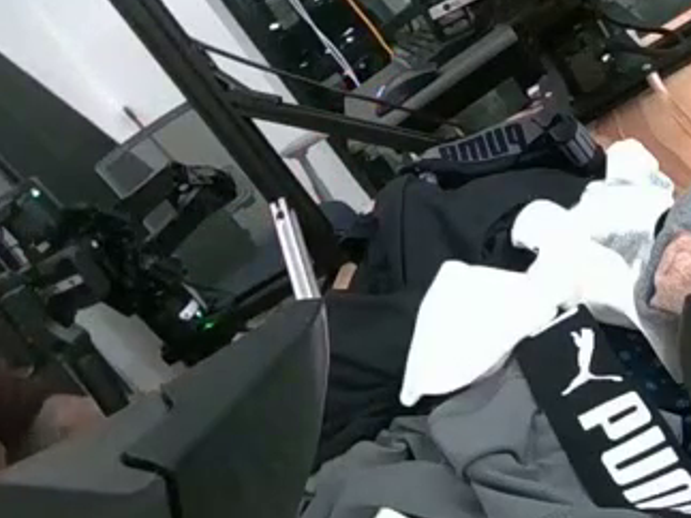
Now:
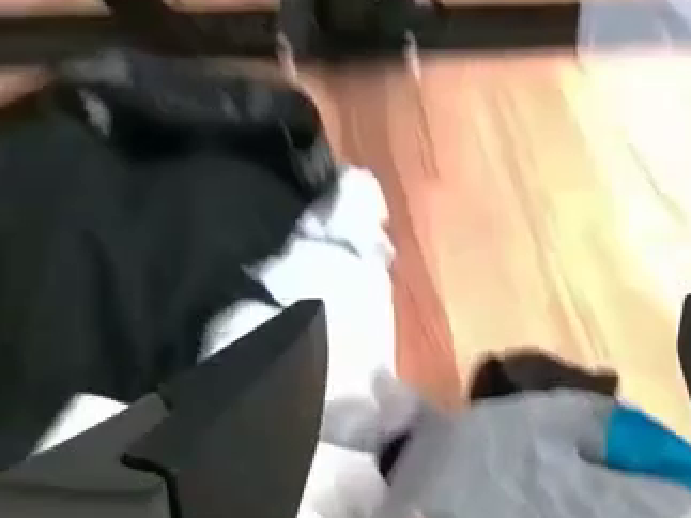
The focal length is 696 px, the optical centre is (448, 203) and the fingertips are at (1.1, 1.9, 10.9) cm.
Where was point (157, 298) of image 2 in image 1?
[478, 217]
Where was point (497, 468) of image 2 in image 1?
out of view
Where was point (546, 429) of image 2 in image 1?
out of view
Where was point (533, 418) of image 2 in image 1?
out of view
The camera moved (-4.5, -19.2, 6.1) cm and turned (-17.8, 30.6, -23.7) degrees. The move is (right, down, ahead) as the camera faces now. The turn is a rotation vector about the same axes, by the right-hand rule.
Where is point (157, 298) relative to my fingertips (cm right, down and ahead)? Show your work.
Match in image 1: (478, 217)
Lens distortion: small
Without the rotation = (478, 217) rotated by (17.8, -30.6, 23.7) degrees = (118, -92)
Disparity in y = -92 − 298 = -390 px
Pixels from centre = -92 − 203 = -295 px
Depth = (focal length × move down − pixels from centre × move ahead) ÷ disparity = (696 × (-19.2) − (-295) × 6.1) ÷ (-390) = (-13363.2 − (-1799.5)) ÷ (-390) = -11563.7 ÷ (-390) = 29.7 cm
Right of the camera = (x − centre x) × depth ÷ focal length = (157 − 448) × 29.7 ÷ 696 = -12.4 cm
Down from the camera = (y − centre y) × depth ÷ focal length = (298 − 203) × 29.7 ÷ 696 = 4.1 cm
From the fingertips = (right, down, depth) − fingertips = (-12.4, 4.1, 29.7) − (1.1, 1.9, 10.9) = (-13.5, 2.2, 18.8) cm
Between the fingers? no
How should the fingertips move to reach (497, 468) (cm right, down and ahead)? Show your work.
Match in image 1: out of view, so can't triangulate
Estimated depth ≈ 27.5 cm
Right of the camera = (x − centre x) × depth ÷ focal length = (497 − 448) × 27.5 ÷ 696 = 1.9 cm
Down from the camera = (y − centre y) × depth ÷ focal length = (468 − 203) × 27.5 ÷ 696 = 10.5 cm
From the fingertips = (right, down, depth) − fingertips = (1.9, 10.5, 27.5) − (1.1, 1.9, 10.9) = (0.8, 8.6, 16.6) cm
Between the fingers? no
